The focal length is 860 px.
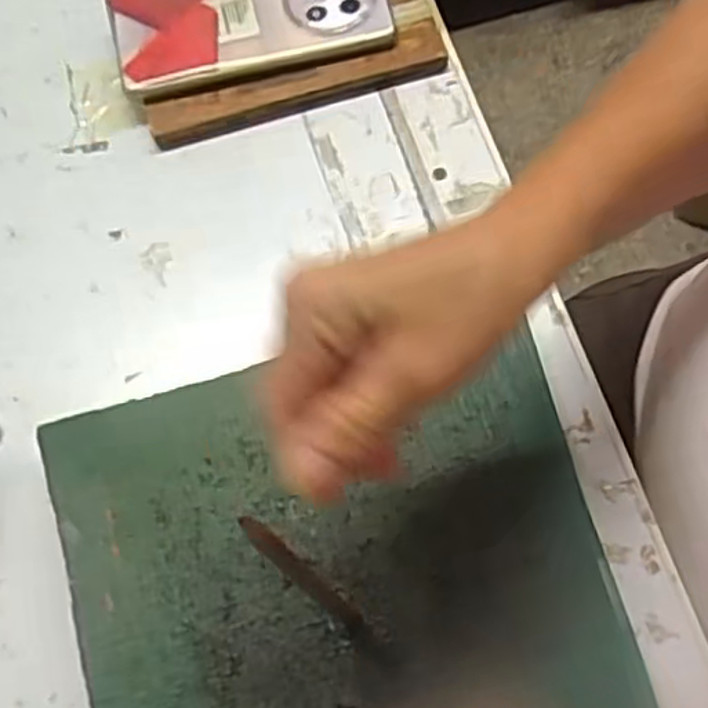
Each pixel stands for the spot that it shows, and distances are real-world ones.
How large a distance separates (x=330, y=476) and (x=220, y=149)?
0.979ft

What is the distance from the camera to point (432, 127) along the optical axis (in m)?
0.502

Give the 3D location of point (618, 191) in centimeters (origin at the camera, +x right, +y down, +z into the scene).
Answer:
(9.4, -5.7, 29.8)

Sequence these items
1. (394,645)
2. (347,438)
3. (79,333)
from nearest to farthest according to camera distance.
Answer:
(347,438) < (394,645) < (79,333)

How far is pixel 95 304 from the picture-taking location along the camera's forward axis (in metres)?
0.485

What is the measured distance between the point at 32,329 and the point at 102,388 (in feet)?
0.178

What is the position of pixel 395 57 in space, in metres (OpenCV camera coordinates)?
(0.026, -0.176, 0.514)

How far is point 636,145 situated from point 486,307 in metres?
0.095

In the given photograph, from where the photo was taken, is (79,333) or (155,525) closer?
(155,525)

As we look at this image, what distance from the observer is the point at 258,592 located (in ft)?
1.285

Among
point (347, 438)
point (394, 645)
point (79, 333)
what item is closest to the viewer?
point (347, 438)

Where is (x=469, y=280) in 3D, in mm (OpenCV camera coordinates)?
(37, -23, 267)

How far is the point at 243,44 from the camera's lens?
0.511 meters

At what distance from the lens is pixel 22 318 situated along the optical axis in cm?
48.5

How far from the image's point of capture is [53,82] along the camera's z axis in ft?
1.794

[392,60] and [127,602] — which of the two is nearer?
[127,602]

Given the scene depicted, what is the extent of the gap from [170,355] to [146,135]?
0.139 metres

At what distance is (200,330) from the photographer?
47.6cm

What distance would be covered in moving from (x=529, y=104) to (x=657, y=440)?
109.0 centimetres

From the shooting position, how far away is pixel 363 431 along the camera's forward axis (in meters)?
0.269

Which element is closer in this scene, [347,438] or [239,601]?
[347,438]

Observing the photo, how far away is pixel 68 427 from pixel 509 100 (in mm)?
1139

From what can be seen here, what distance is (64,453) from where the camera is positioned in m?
0.428
